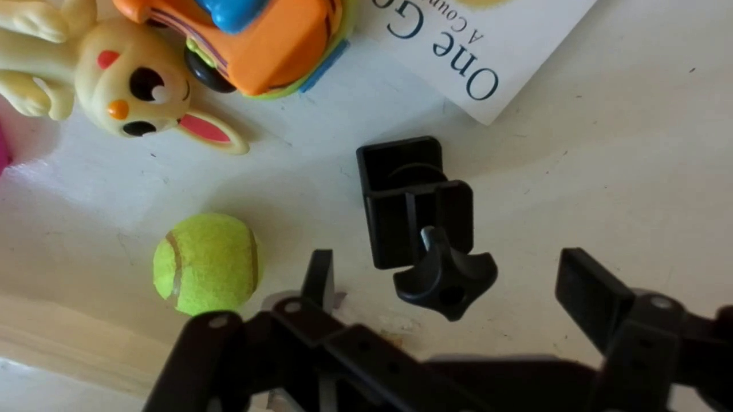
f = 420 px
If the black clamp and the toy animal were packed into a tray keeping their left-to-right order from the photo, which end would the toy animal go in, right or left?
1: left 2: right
1
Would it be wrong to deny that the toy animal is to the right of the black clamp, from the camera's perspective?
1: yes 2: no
2
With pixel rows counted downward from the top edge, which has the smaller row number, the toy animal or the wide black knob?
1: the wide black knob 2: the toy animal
2
